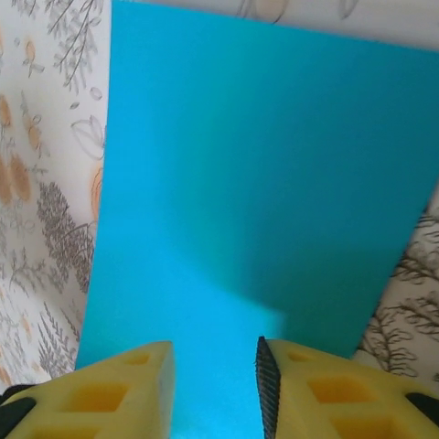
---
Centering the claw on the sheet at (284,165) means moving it 2 centimetres to the right and 5 centimetres up.
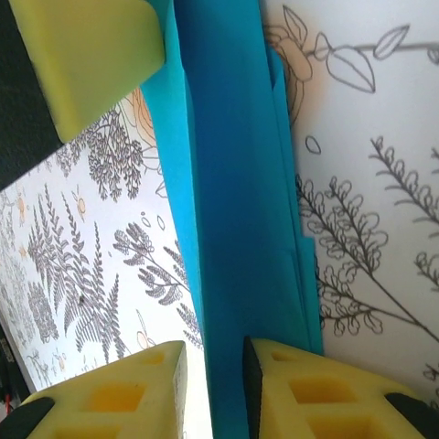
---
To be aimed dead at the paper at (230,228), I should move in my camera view up.
